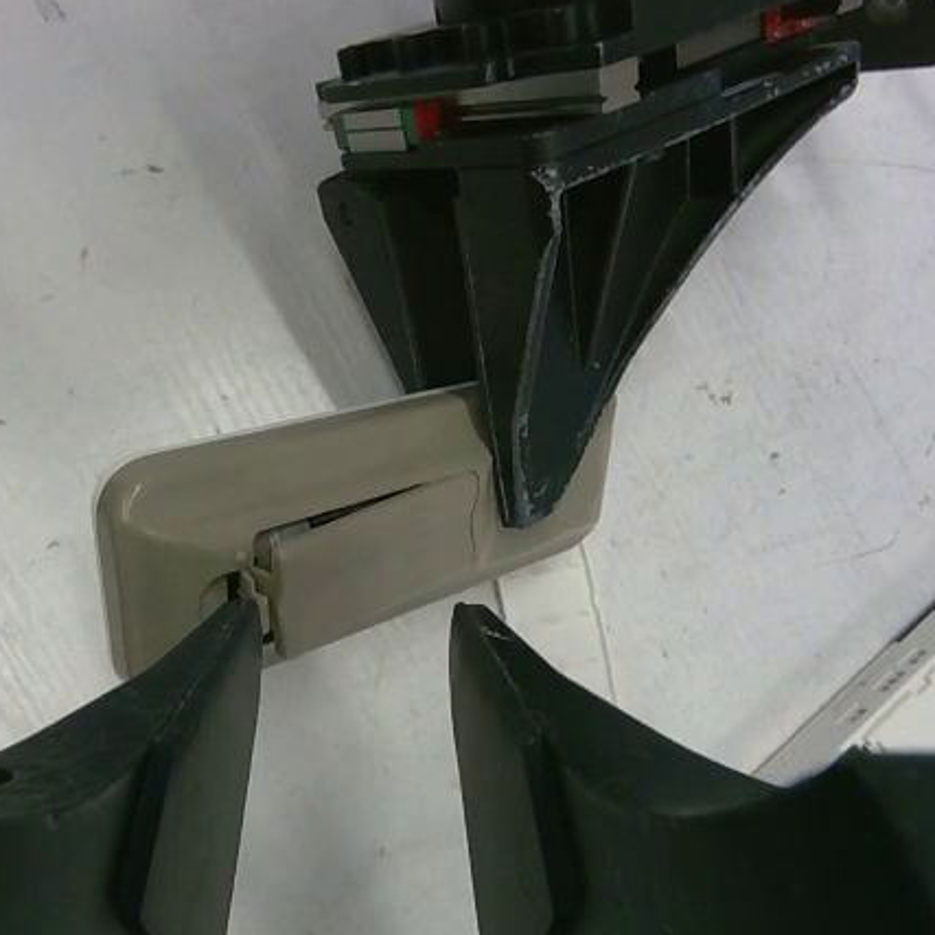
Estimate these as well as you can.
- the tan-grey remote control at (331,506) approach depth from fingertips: 2.5 cm.
